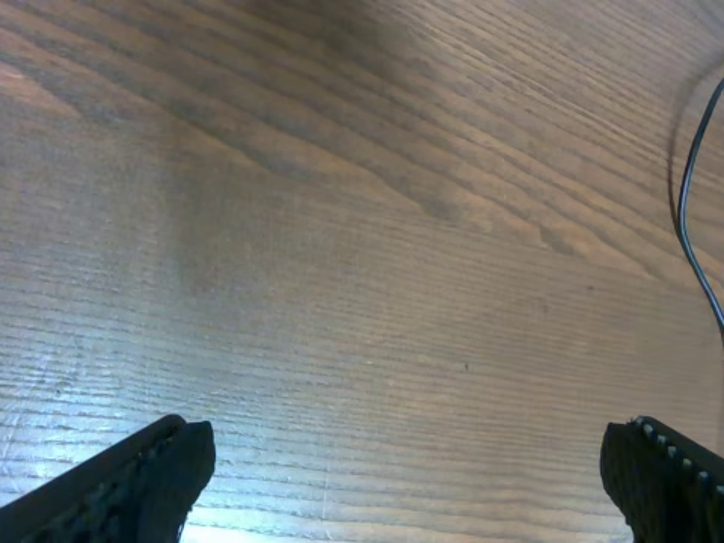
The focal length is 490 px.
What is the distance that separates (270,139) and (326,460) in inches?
6.34

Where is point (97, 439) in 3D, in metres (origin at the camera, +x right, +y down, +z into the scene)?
(-0.112, 0.071, 0.218)

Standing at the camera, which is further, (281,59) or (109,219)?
(281,59)

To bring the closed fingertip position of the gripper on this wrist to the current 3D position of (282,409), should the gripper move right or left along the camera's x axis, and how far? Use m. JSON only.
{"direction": "left", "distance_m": 0.047}

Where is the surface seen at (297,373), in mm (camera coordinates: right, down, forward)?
(-31, 50, 245)

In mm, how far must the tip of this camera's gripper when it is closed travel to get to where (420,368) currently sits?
174

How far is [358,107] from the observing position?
0.823 feet

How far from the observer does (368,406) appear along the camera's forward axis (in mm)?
258

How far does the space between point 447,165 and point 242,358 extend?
0.481 ft

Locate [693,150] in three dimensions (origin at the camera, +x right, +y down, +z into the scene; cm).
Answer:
(24.0, -8.8, 33.1)

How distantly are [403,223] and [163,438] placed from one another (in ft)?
0.621

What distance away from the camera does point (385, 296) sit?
259 mm

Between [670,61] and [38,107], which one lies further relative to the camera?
[670,61]

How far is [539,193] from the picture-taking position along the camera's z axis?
11.38 inches

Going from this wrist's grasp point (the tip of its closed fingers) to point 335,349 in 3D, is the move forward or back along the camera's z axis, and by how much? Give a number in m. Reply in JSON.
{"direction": "forward", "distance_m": 0.156}

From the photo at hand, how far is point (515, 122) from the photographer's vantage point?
28.2 cm

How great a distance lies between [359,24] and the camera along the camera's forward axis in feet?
0.819

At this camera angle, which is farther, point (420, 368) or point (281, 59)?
point (420, 368)

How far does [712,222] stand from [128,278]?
0.386 meters

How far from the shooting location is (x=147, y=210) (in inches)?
8.73

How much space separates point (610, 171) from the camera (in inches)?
12.10

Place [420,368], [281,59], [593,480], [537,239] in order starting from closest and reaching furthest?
[281,59]
[420,368]
[537,239]
[593,480]

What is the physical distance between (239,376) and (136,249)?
72mm

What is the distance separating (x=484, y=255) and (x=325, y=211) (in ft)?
0.316

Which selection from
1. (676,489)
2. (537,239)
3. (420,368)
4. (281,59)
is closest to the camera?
(676,489)

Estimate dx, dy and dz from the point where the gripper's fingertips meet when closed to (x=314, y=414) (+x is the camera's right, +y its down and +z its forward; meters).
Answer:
(-0.032, 0.037, 0.153)

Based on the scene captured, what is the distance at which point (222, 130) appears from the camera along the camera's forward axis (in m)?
0.231
